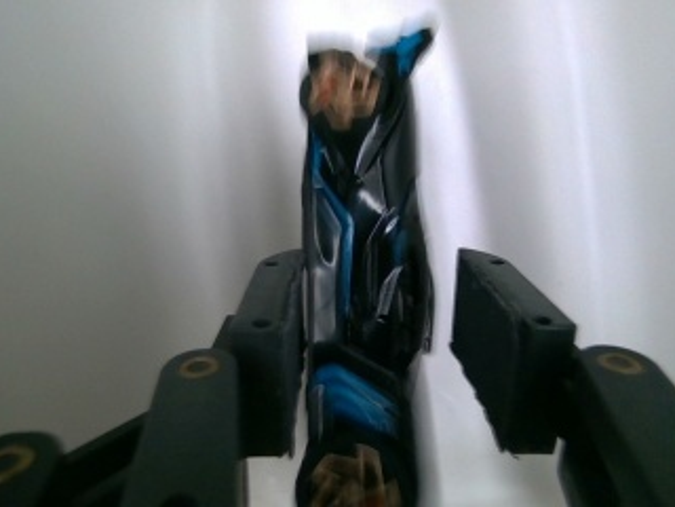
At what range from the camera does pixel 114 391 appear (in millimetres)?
184

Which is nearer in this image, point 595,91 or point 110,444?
point 110,444

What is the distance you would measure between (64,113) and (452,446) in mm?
209

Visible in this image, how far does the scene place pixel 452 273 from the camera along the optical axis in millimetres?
192

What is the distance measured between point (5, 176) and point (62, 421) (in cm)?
9.9

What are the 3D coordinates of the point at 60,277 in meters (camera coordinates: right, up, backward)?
(-0.109, -0.010, -0.180)

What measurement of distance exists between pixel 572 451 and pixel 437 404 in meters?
0.131

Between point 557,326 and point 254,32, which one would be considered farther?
point 254,32

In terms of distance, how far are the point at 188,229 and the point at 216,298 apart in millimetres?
30

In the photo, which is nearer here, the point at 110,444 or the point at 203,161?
the point at 110,444

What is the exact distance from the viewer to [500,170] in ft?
0.633

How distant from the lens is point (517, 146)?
0.193 meters

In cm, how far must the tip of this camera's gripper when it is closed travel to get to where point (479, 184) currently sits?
10.1

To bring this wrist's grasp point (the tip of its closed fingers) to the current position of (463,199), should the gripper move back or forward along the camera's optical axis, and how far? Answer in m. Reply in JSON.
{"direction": "forward", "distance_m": 0.080}

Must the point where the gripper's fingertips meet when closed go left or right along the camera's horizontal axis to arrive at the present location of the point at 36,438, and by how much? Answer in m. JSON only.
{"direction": "left", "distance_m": 0.047}

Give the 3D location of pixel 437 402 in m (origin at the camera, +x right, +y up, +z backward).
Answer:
(0.043, -0.063, -0.195)

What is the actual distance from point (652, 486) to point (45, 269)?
0.199 meters

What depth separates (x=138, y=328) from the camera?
184mm

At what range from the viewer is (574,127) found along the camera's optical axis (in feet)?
0.638

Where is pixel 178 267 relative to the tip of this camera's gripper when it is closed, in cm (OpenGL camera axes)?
(-7.3, 0.1, -7.2)

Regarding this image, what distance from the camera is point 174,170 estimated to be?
18.2cm

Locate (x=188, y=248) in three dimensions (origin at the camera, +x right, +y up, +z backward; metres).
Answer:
(-0.060, 0.002, -0.184)

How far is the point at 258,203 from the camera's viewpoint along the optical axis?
18.6cm

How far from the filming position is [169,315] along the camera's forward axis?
0.606ft

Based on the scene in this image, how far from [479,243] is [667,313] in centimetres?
9.2
